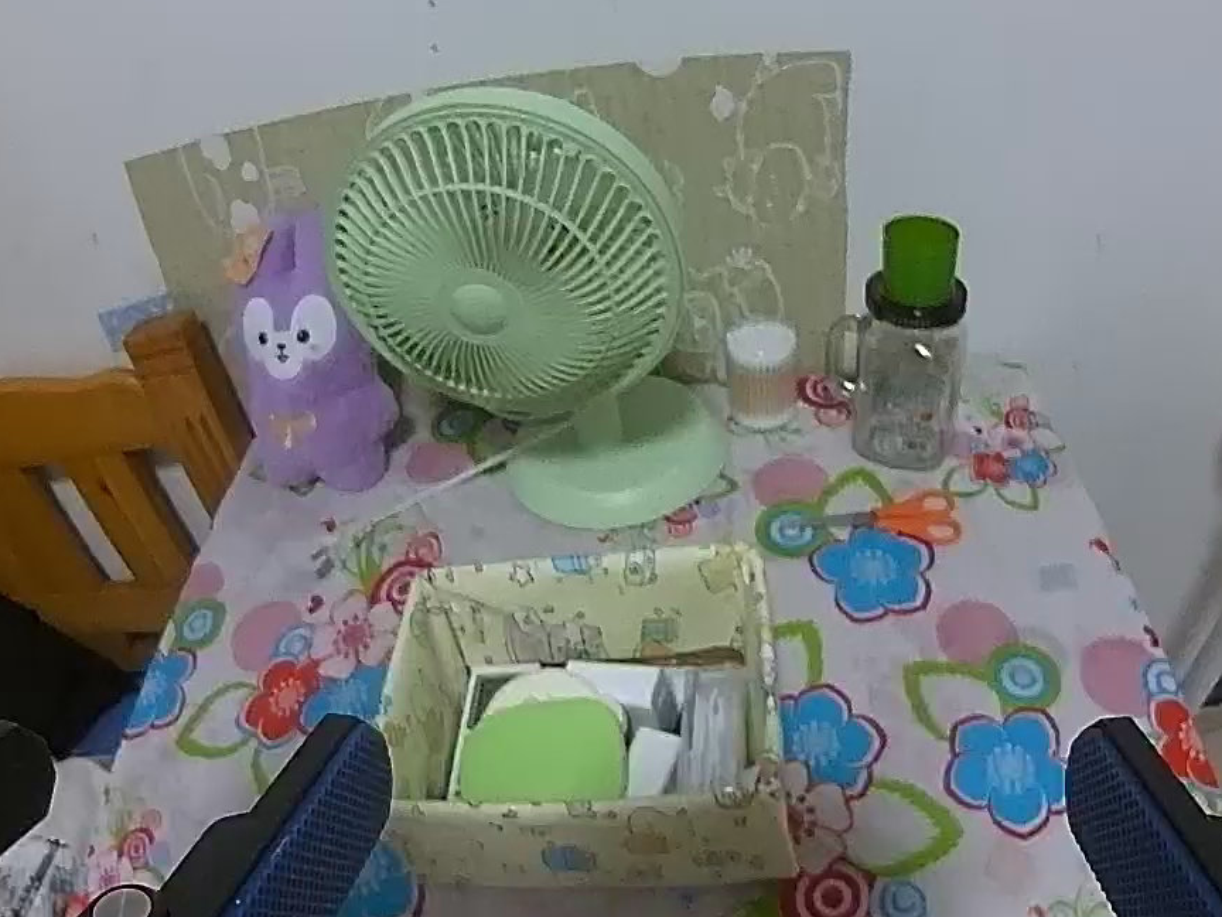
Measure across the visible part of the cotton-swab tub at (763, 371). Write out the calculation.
True size ≈ 8.7 cm
Edges: (760, 320), (760, 428)
Size in pixels = 428 − 320 = 108 px
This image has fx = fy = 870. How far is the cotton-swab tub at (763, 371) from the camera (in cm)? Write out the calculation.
Depth = focal length × true size / size in pixels = 870 × 8.7 / 108 = 70.1 cm
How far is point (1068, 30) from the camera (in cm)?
57.8
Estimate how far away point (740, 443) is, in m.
0.700
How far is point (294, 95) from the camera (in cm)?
56.6
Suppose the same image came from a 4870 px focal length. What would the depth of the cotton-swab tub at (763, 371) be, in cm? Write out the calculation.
Depth = focal length × true size / size in pixels = 4870 × 8.7 / 108 = 392.3 cm
